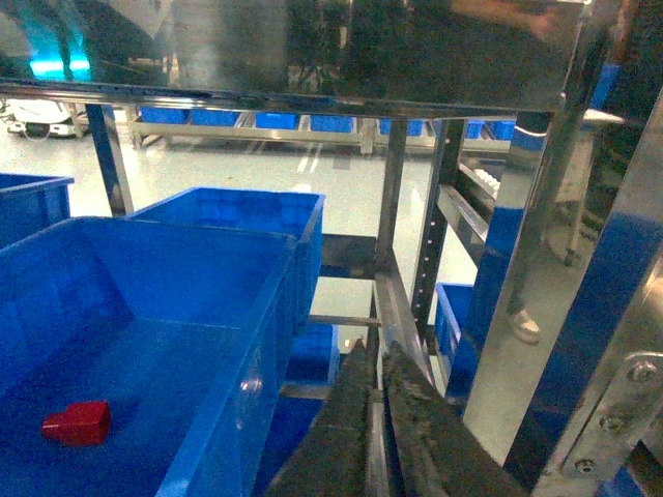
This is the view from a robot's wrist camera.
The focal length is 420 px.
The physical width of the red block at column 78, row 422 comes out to 44 millimeters.
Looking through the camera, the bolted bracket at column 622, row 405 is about 268 millimeters away.
